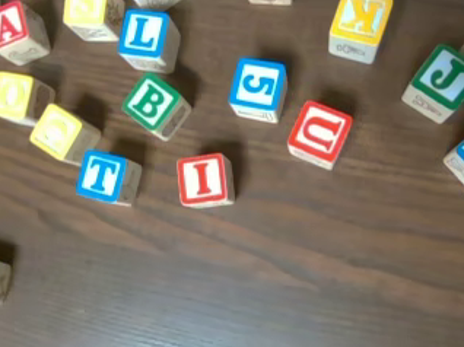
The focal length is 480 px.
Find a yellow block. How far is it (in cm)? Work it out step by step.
Location: (362, 15)
Endpoints: (337, 10), (387, 22)
Apparent size = √((387 − 337)² + (22 − 10)²) = 51 px
Physical size ≈ 3.0 cm
Distance = focal length × physical size / apparent size = 480 × 3.0 / 51 = 28.2 cm
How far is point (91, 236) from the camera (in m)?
0.341
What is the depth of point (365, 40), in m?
0.278
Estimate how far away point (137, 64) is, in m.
0.324
